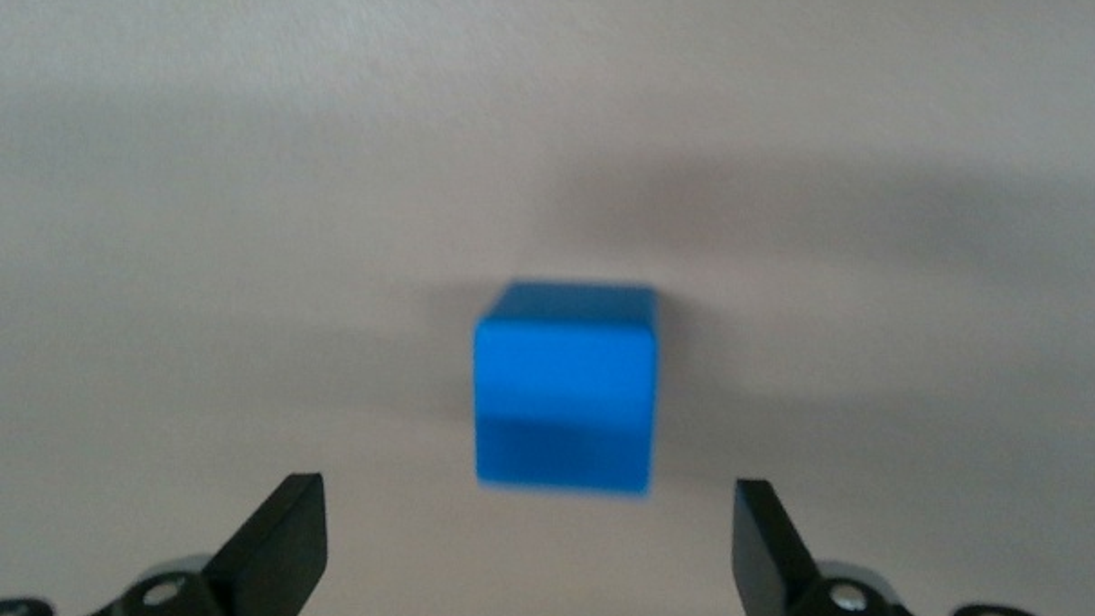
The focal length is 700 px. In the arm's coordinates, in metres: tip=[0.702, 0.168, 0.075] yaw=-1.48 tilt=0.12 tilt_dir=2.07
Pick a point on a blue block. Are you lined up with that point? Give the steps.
Blue block: at (564, 351)
Going straight down, the gripper lands at: (553, 443)
Offset right in the picture ≈ 0.003 m
Offset up in the picture ≈ 0.027 m
Picture right, in the arm's axes = (cos(yaw), sin(yaw)) = (cos(-1.48), sin(-1.48)) = (0.091, -0.996)
Picture up, in the arm's axes = (-sin(yaw), cos(yaw)) = (0.996, 0.091)
Move = offset right × picture right + offset up × picture up = 0.003 × (0.091, -0.996) + 0.027 × (0.996, 0.091) = (0.027, -0.001) m
Target = tip + move = (0.702, 0.168) + (0.027, -0.001) = (0.729, 0.167) m
Length of the move = √(0.027² + (-0.001)²) = 0.027 m
Lined up (within 0.02 m)? 0.027 ≥ 0.02, so no
